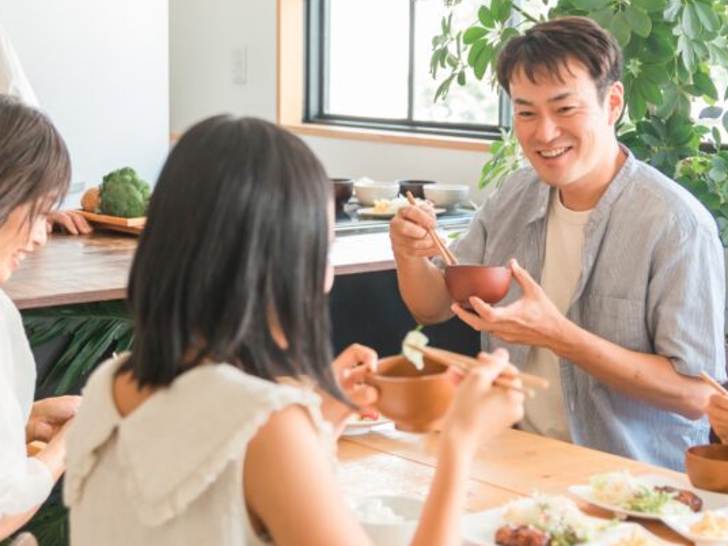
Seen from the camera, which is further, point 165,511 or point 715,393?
point 715,393

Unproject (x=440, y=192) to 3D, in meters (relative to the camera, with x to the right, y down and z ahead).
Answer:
(0.21, -0.23, 4.11)

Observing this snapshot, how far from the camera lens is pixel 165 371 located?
4.52 ft

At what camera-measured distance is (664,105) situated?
3.60 meters

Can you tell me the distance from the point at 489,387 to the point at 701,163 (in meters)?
2.41

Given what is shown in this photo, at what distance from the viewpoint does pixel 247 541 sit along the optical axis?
1.35 m

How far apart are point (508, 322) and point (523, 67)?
0.46 metres

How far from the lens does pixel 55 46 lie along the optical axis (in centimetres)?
536

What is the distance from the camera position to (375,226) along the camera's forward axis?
3815mm

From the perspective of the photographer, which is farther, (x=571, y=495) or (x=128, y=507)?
(x=571, y=495)

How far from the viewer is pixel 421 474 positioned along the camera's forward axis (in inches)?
81.4

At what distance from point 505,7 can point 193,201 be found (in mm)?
2729

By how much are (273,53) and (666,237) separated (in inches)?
143

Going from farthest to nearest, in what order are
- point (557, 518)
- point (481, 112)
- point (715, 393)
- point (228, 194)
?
point (481, 112) > point (715, 393) > point (557, 518) > point (228, 194)

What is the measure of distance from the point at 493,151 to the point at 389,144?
1.18 meters

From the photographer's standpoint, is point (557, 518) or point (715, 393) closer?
point (557, 518)

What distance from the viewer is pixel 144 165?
5743 mm

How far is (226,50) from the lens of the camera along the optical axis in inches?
242

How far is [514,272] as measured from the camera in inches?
94.4

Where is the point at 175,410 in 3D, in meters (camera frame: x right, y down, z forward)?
(-0.17, 0.13, 1.36)

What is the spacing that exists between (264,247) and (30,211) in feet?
2.01

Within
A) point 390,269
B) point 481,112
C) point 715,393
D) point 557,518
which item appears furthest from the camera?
point 481,112

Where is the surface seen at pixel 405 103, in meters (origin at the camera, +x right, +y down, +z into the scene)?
(0.16, -0.64, 5.57)
